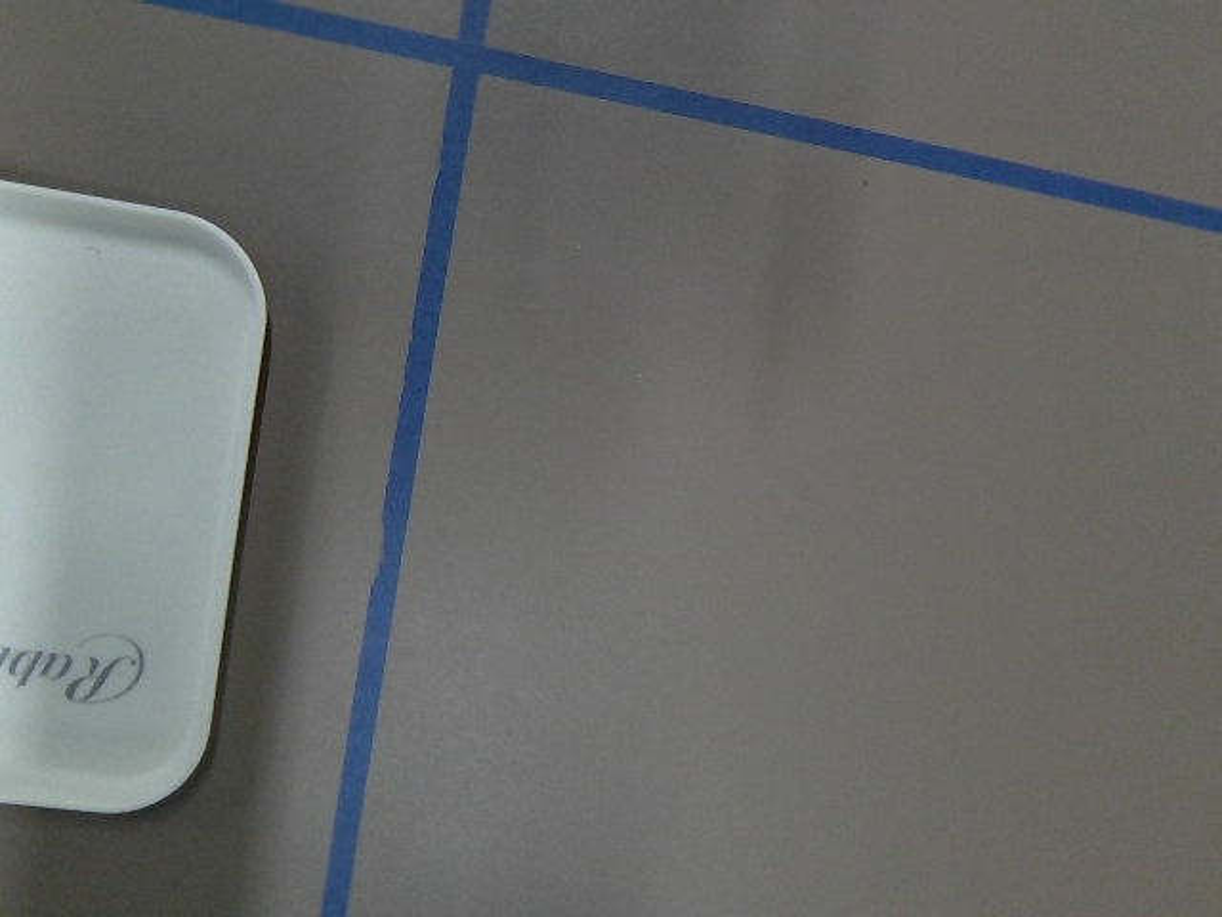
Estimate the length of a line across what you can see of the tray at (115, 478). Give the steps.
Real size: about 22.2 cm
Edges: (133, 205), (133, 810)
Size in the image = 810 - 205 = 605 px
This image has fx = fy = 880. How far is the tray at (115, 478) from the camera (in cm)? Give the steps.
Depth = focal length * real size / size in the image = 880 * 22.2 / 605 = 32.3 cm
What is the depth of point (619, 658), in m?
0.356
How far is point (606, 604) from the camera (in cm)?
35.3
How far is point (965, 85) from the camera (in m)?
0.356
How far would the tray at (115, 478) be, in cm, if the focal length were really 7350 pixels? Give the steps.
Depth = focal length * real size / size in the image = 7350 * 22.2 / 605 = 269.7 cm
